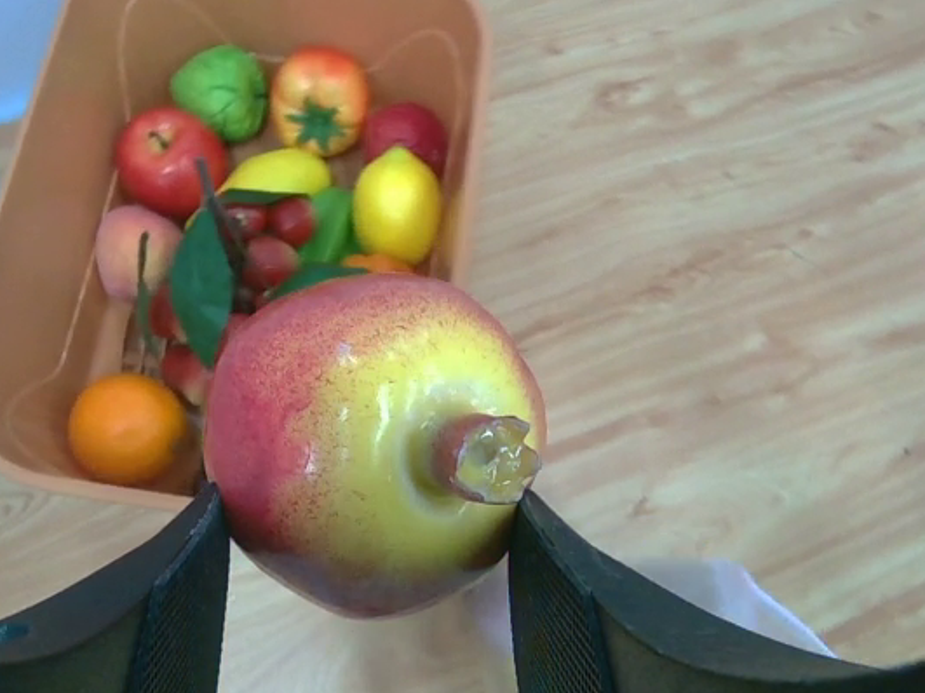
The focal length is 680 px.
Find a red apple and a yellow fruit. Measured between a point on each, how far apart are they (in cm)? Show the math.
Red apple: pixel (161, 147), depth ≈ 48.4 cm
Yellow fruit: pixel (396, 197), depth ≈ 46.5 cm
Gap across the image ≈ 17.3 cm
Depth gap = 48.4 − 46.5 = 1.9 cm
Total distance = √(gap across the image² + depth gap²) = √(17.3² + 1.9²) = 17.4 cm
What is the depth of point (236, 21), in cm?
51.1
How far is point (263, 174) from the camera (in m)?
0.49
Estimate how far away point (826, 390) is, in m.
0.55
